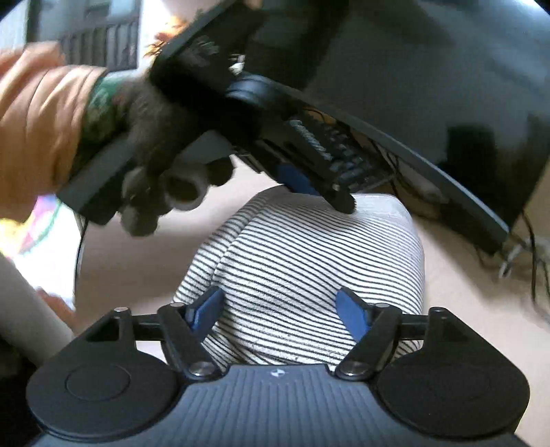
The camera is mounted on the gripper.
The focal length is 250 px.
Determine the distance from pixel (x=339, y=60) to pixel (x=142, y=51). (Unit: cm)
201.9 centimetres
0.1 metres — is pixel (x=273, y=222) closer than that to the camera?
nope
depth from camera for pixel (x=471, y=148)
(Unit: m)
0.202 metres
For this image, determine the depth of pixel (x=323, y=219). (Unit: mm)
181 millimetres
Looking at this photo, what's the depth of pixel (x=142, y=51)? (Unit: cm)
147.6 centimetres
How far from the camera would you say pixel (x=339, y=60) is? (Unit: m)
0.331 metres
